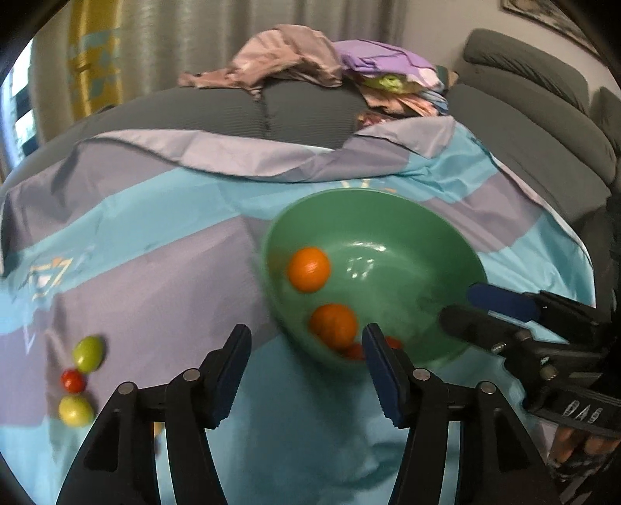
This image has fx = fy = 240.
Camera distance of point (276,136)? 47.1 cm.
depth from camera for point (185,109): 35.8 cm.
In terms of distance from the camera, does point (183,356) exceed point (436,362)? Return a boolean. True
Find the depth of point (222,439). 14.1 cm.
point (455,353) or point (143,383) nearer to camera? Point (455,353).
